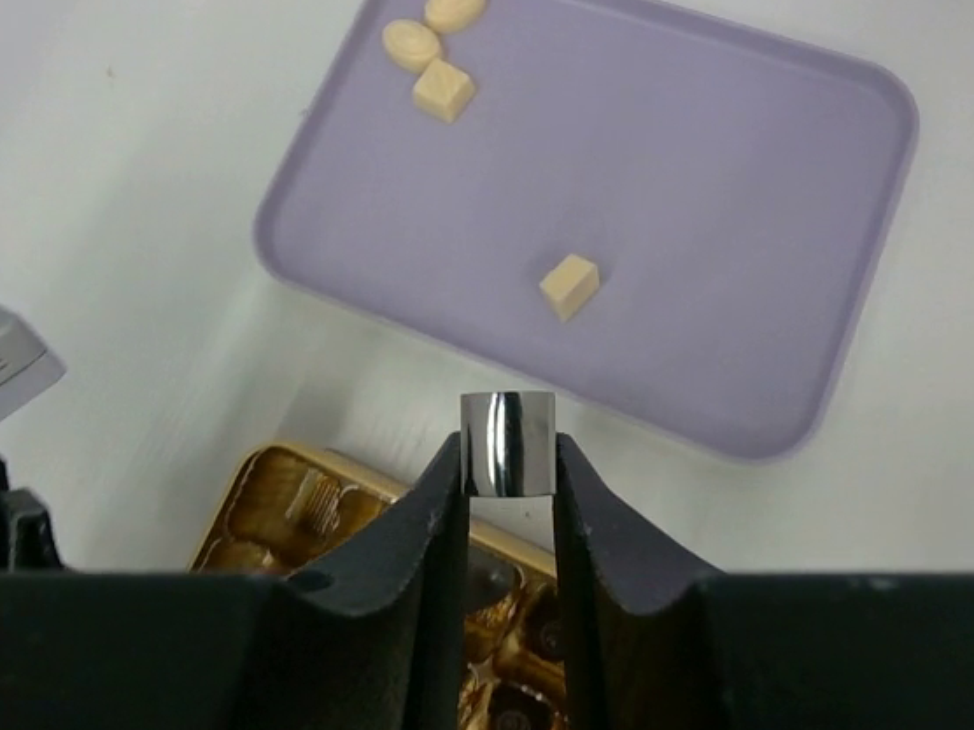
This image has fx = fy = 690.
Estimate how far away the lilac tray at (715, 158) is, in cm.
37.3
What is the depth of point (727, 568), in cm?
31.8
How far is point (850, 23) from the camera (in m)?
0.373
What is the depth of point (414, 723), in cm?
7.4
